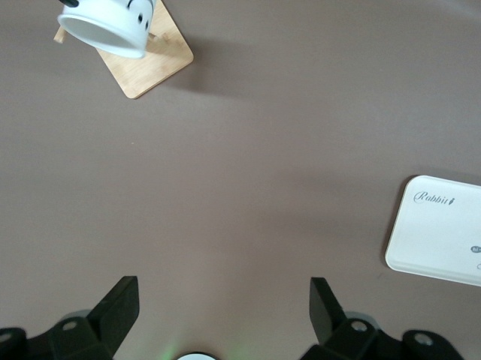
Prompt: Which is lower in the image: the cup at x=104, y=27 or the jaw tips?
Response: the jaw tips

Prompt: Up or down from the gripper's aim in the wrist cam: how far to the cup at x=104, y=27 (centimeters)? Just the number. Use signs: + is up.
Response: 21.6

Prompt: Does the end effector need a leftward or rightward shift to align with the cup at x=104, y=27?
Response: left

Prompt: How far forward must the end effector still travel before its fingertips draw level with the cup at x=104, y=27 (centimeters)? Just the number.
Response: 16.4

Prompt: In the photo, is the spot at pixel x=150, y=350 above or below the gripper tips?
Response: below

